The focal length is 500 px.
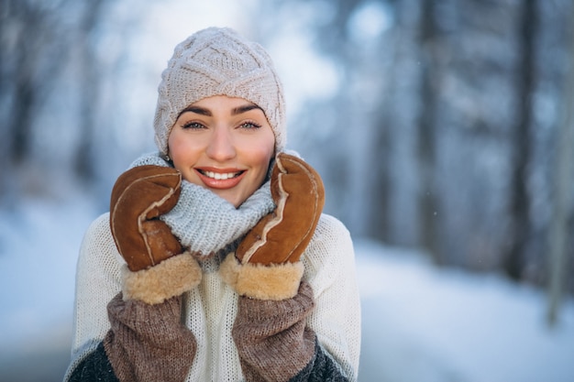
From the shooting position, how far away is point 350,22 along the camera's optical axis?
32.8 ft

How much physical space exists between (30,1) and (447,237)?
9634mm

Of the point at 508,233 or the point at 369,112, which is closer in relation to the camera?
the point at 508,233

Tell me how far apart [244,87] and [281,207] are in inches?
19.3

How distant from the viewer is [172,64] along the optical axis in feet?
6.12

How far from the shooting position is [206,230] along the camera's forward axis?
1.55 m

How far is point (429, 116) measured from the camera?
847 cm

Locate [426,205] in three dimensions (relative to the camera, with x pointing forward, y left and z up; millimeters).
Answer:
(9125, -2554, -268)

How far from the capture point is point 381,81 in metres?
11.6

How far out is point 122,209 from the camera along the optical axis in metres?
1.49

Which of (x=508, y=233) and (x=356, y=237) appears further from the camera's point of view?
(x=356, y=237)

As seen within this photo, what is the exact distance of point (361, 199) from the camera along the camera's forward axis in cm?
1847

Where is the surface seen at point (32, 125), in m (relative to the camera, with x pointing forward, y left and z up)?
(9.75, 4.97, 1.29)

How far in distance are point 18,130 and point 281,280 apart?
9.46m

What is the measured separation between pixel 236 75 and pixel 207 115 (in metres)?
0.17

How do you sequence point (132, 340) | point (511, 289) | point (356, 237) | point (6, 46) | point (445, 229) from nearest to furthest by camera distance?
point (132, 340) → point (511, 289) → point (6, 46) → point (445, 229) → point (356, 237)

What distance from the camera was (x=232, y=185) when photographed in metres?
1.75

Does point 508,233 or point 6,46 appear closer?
point 508,233

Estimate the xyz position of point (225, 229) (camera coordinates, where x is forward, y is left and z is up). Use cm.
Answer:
(156, 19, -12)

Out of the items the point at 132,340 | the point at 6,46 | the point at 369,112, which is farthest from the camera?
the point at 369,112

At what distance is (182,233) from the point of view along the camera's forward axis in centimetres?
155

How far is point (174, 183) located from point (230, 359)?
609 mm

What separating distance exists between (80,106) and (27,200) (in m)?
3.13
